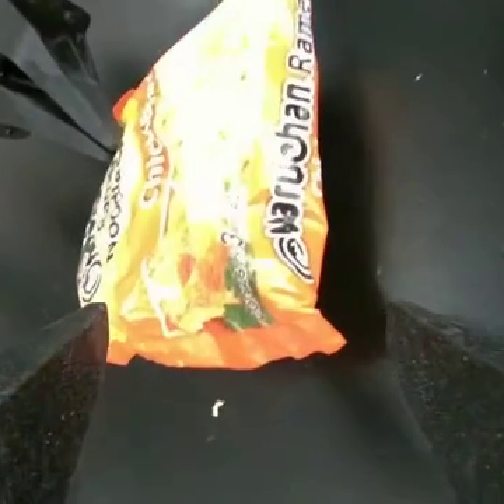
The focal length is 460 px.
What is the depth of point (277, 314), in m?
0.12
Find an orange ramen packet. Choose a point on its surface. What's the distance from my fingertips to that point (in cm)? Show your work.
Where the fingertips would meet: pixel (259, 328), depth ~ 10.9 cm
Orange ramen packet: pixel (207, 231), depth ~ 13.7 cm
Ahead = object depth - fingertip depth = 13.7 - 10.9 = 2.8 cm
Right of the fingertips ~ -1.3 cm
Down from the fingertips ~ -2.4 cm
Total distance = sqrt(ahead**2 + right**2 + down**2) = sqrt(2.8**2 + (-1.3)**2 + (-2.4)**2) = 3.9 cm
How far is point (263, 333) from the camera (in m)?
0.13
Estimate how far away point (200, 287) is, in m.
0.13
